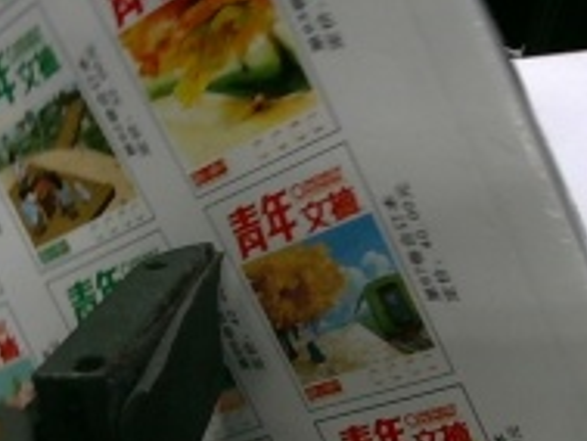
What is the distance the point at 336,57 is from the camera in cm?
10.7

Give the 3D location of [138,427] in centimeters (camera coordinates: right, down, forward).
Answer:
(-1.6, 2.2, 7.3)

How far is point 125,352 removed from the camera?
0.241ft

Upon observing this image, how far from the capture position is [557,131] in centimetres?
48.4

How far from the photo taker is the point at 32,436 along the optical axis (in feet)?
0.222

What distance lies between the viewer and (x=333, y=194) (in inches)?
4.40

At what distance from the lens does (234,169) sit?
0.385ft

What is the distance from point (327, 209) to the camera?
11.3 centimetres

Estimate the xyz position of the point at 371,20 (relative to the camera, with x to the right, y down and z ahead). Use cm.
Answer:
(1.2, -3.1, 10.5)

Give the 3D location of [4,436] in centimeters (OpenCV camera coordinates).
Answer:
(-2.7, 2.1, 6.7)

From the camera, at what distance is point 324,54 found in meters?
0.108

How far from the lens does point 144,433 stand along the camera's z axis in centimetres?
7.4
